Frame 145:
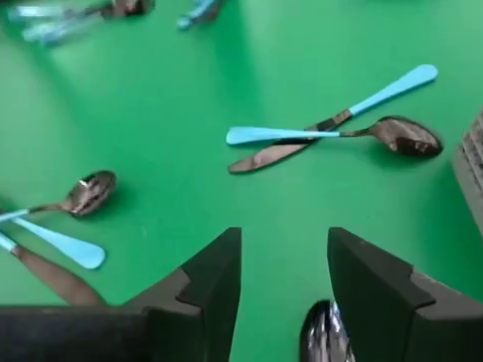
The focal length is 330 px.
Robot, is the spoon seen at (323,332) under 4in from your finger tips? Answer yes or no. No.
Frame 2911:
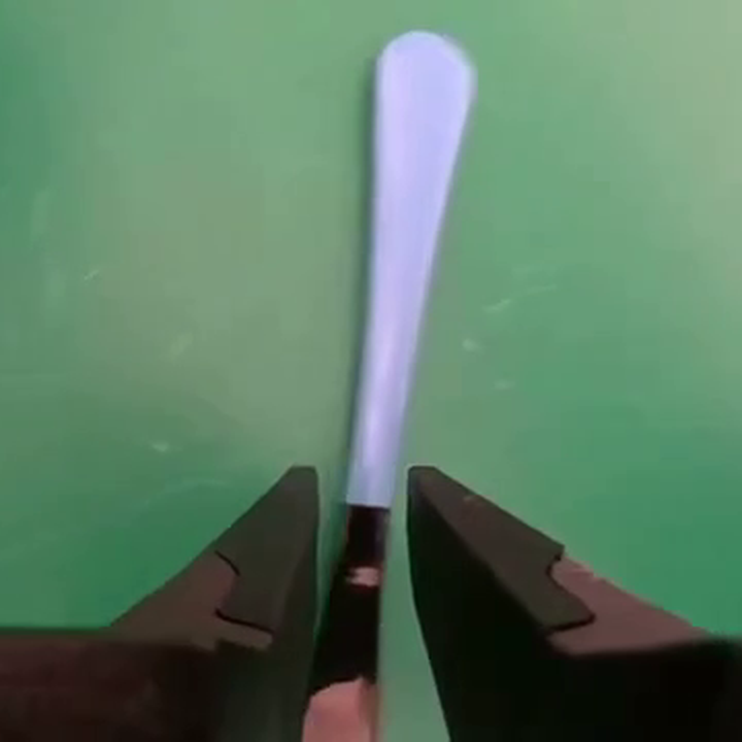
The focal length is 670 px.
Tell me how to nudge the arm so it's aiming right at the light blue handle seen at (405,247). Right by 0.5in, up by 1.2in.
